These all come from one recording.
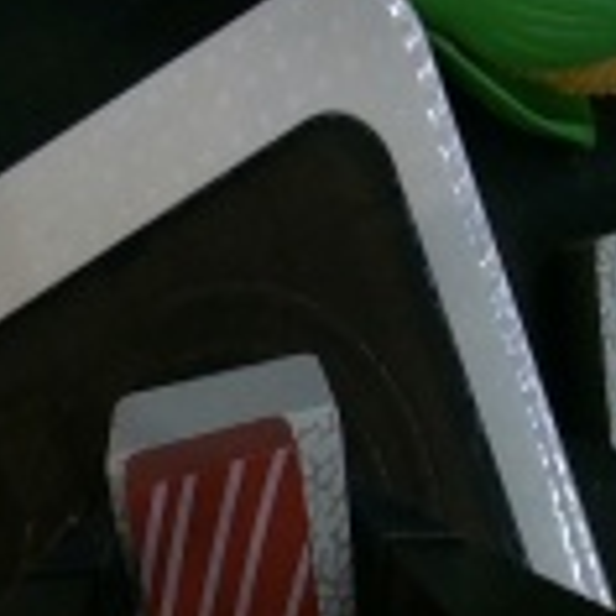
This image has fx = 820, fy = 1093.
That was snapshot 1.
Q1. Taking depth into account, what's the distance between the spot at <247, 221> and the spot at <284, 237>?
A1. 0.8 centimetres

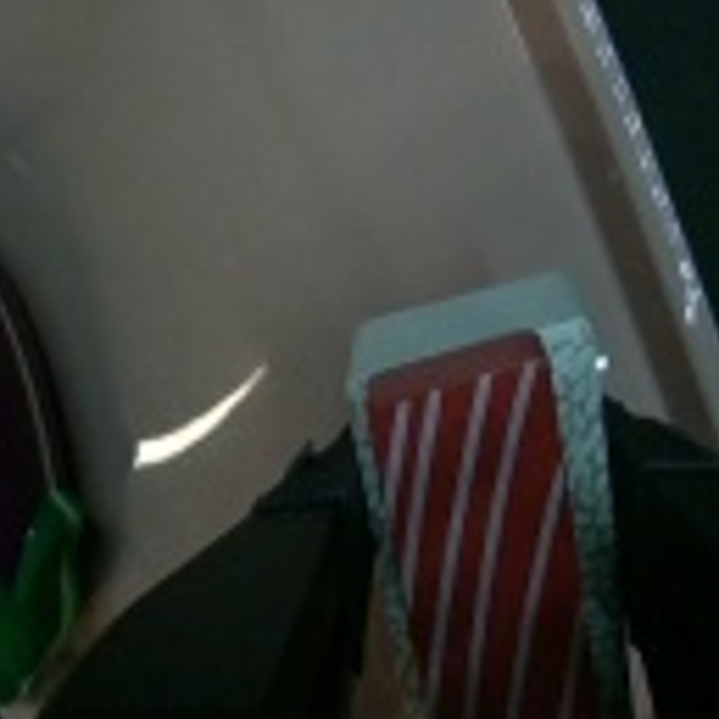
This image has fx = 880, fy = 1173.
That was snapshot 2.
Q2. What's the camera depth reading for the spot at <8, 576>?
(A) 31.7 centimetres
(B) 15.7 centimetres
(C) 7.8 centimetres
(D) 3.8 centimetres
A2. B

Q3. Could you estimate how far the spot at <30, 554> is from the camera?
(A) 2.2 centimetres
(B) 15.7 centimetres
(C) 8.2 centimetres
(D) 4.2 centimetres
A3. B

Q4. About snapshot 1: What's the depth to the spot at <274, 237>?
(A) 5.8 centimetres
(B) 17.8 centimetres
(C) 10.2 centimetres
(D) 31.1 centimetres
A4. B

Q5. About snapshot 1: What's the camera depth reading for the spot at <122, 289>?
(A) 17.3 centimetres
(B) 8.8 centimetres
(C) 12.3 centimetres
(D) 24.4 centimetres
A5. A

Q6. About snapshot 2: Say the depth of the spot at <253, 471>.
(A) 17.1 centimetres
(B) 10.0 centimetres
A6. A

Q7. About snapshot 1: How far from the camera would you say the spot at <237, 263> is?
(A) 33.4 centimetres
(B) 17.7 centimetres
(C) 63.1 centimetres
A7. B

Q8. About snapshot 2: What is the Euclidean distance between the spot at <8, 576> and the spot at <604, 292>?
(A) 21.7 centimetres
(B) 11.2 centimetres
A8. B

